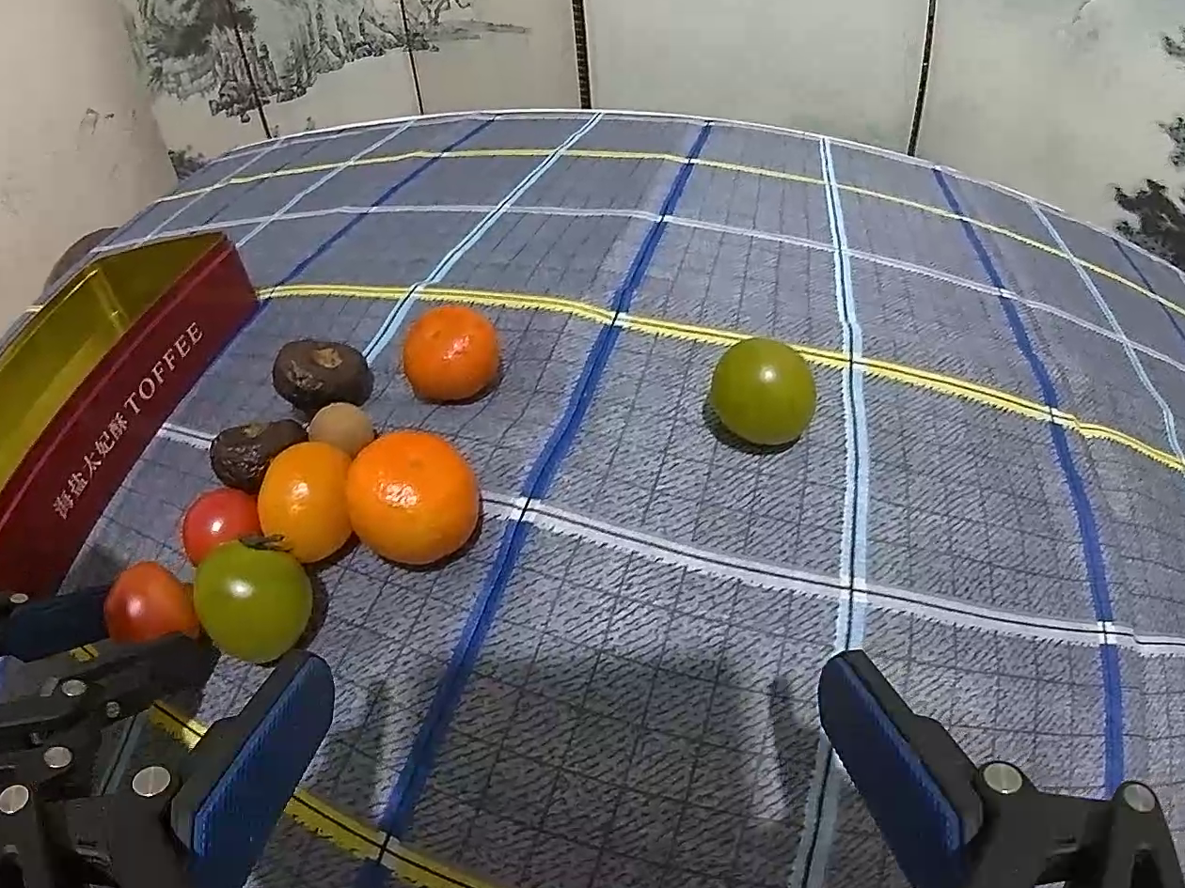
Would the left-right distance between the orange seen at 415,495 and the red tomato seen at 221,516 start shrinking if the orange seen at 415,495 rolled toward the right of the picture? No
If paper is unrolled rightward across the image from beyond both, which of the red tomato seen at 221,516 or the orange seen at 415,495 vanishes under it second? The orange
